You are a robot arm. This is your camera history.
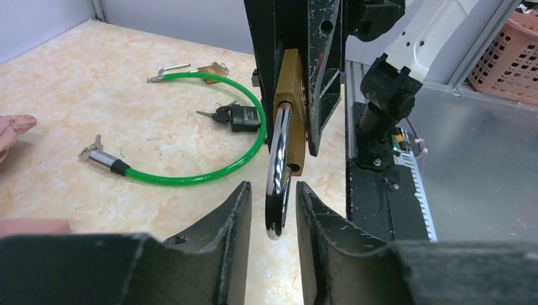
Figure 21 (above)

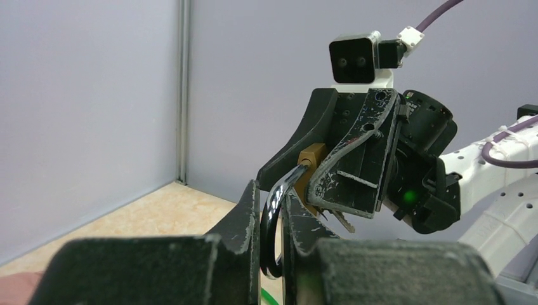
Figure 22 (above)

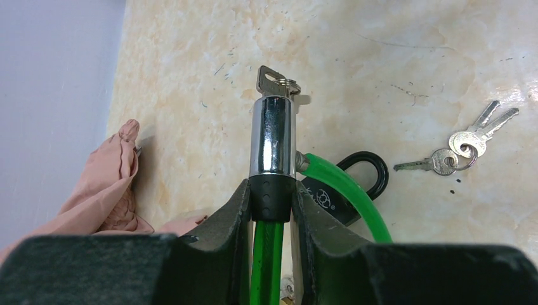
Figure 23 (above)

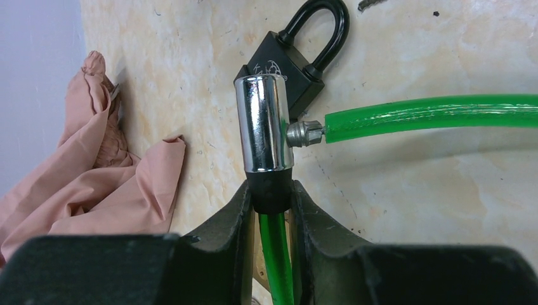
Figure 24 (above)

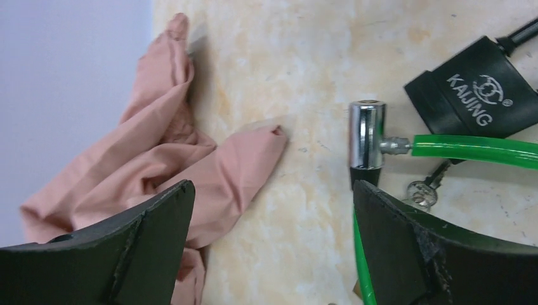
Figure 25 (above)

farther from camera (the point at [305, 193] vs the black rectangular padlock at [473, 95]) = point at [305, 193]
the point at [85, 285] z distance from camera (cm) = 6.3
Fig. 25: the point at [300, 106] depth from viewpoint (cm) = 26.6
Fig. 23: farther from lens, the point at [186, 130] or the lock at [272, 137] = point at [186, 130]
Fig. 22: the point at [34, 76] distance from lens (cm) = 53.5
